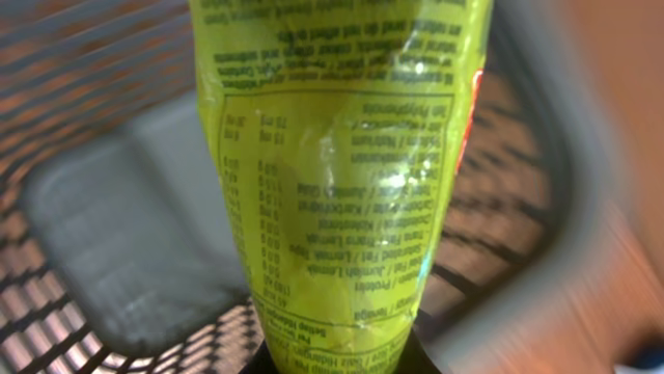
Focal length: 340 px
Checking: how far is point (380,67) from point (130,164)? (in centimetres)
38.2
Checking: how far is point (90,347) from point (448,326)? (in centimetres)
33.5
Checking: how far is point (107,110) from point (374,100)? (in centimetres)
34.1
